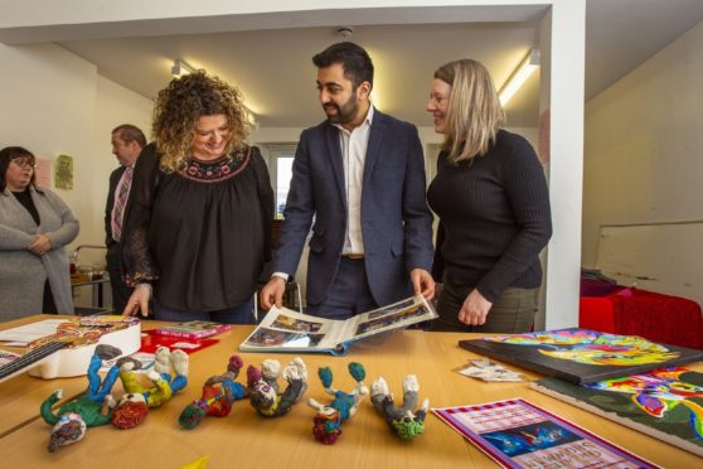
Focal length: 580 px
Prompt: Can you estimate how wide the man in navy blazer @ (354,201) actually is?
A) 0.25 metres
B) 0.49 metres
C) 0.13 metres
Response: B

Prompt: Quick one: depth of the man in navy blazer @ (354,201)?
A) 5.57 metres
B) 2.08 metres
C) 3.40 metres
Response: B

